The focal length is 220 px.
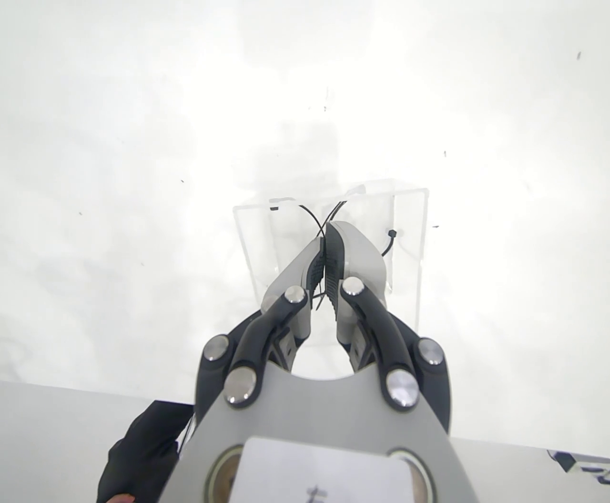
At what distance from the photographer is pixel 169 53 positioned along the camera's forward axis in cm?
11.4

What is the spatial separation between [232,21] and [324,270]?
0.137m

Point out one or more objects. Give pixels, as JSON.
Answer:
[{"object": "small clear plastic box", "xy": [407, 286]}]

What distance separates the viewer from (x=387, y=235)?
0.148 metres

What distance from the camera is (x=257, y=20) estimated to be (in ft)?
0.356

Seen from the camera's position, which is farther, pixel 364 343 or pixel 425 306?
pixel 425 306

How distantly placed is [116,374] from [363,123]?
0.305 metres

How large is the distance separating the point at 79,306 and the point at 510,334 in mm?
356

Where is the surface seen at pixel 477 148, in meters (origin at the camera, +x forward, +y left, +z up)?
(0.128, -0.093, 0.052)

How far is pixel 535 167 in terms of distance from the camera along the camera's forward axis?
131 mm

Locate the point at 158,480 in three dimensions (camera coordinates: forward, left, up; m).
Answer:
(0.549, 0.430, -0.640)

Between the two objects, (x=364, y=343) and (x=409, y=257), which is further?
(x=409, y=257)

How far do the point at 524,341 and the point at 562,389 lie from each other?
8.3cm

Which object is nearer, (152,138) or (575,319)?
(152,138)

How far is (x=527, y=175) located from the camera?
0.435ft

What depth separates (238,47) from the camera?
0.113 metres

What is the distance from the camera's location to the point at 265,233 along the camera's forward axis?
0.149m

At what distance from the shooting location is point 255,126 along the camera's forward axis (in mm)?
125
